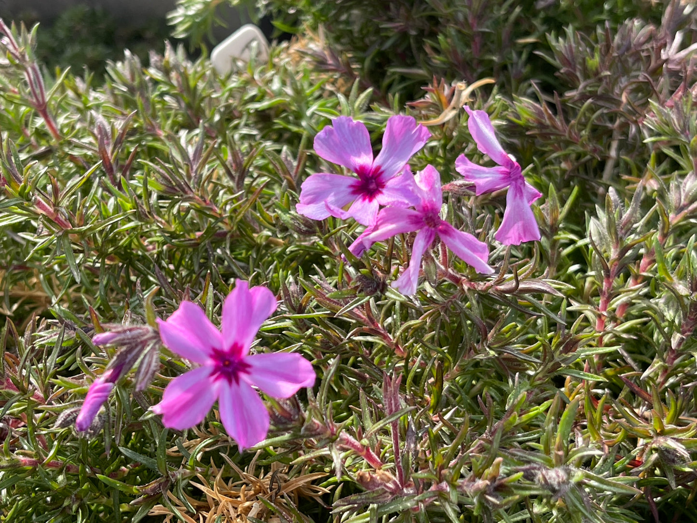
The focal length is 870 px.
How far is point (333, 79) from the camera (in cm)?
24.3
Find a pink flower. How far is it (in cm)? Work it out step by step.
Pixel: (228, 366)
Opposite edges: (238, 280), (239, 447)
Apparent size = √((239 - 238)² + (447 - 280)²) = 167 px
Physical size ≈ 2.1 cm
Distance from the camera = focal length × physical size / apparent size = 870 × 2.1 / 167 = 10.9 cm
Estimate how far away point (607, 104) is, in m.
0.189
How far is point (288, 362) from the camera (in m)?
0.111
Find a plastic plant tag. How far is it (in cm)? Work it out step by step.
Pixel: (239, 48)
Opposite edges: (212, 62), (263, 34)
Apparent size = √((263 - 212)² + (62 - 34)²) = 58 px
Physical size ≈ 2.0 cm
Distance from the camera = focal length × physical size / apparent size = 870 × 2.0 / 58 = 30.0 cm
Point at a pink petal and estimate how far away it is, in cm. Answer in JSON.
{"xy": [244, 316], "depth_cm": 11.2}
